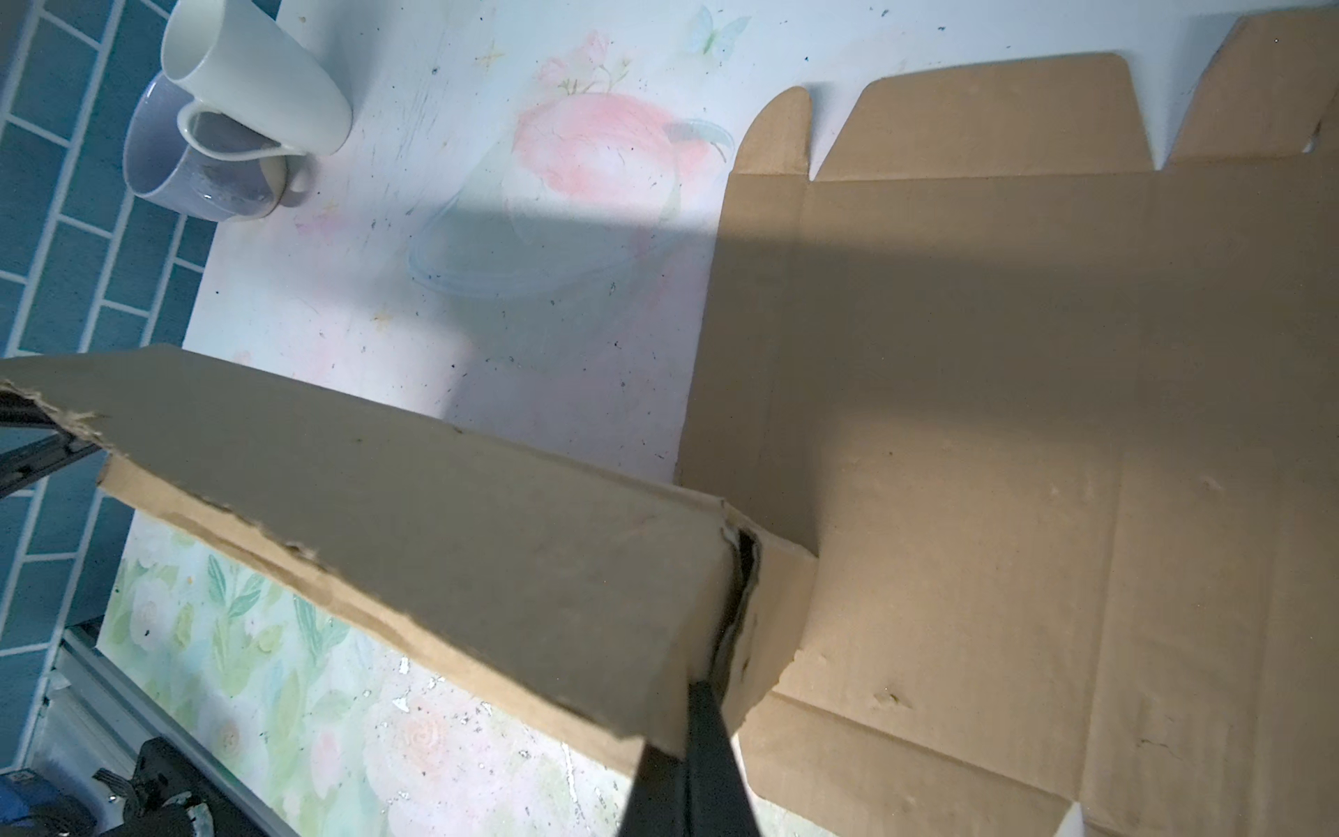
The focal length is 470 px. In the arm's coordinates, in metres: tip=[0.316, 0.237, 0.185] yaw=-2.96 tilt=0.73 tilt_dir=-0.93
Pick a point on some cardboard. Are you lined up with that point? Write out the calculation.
Cardboard: pixel (1015, 396)
Going straight down, the gripper lands at: (676, 708)
Error right in the picture ≈ 0.108 m
Error up in the picture ≈ 0.090 m
Picture right, in the arm's axes = (cos(yaw), sin(yaw)) = (cos(-2.96), sin(-2.96)) = (-0.984, -0.181)
Picture up, in the arm's axes = (-sin(yaw), cos(yaw)) = (0.181, -0.984)
Move = error right * picture right + error up * picture up = 0.108 * (-0.984, -0.181) + 0.090 * (0.181, -0.984) = (-0.090, -0.108) m
Target = tip + move = (0.316, 0.237) + (-0.090, -0.108) = (0.226, 0.129) m
Length of the move = sqrt((-0.090)^2 + (-0.108)^2) = 0.141 m
Lined up (within 0.02 m)? 0.141 >= 0.02, so no
